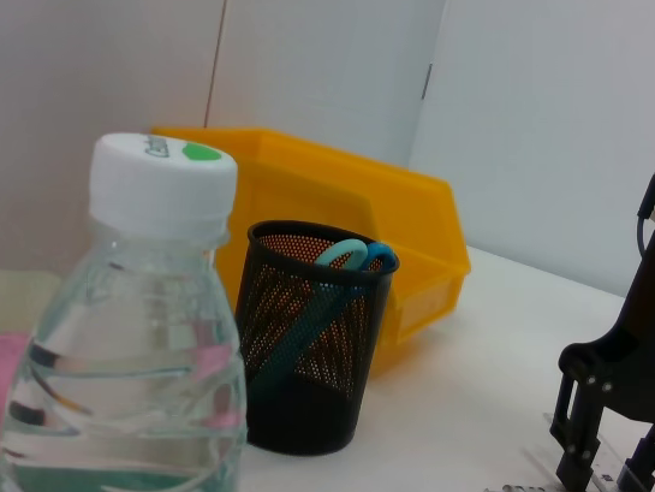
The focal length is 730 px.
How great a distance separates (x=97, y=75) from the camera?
480 millimetres

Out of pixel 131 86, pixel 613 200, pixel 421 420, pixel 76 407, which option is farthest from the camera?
pixel 613 200

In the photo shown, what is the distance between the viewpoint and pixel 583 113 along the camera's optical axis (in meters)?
0.823

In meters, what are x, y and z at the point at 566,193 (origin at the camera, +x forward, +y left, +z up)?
(0.847, -0.275, 0.061)

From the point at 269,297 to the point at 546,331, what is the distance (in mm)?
364

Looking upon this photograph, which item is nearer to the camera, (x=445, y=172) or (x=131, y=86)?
(x=131, y=86)

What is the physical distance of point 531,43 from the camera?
2.746 feet

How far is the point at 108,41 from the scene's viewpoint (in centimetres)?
47.9

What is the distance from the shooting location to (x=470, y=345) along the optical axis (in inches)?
22.92

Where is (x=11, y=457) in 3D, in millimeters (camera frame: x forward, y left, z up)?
(165, 70, -47)

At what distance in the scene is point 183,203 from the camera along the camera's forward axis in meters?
0.155

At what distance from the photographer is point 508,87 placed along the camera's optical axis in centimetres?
85.8

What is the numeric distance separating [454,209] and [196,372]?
41.9 cm

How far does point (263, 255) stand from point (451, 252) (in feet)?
0.788

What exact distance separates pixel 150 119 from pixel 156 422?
0.401 metres

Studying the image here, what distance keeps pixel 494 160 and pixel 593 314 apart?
23.5 cm

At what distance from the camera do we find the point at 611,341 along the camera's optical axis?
0.349m

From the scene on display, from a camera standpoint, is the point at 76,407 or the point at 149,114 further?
the point at 149,114

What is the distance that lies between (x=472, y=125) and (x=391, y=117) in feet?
0.345

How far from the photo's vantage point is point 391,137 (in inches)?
34.56

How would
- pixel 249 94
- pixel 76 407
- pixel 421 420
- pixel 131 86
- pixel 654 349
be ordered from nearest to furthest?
pixel 76 407
pixel 654 349
pixel 421 420
pixel 131 86
pixel 249 94

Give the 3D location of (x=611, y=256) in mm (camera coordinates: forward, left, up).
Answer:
(836, -321, -12)

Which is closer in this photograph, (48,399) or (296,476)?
(48,399)
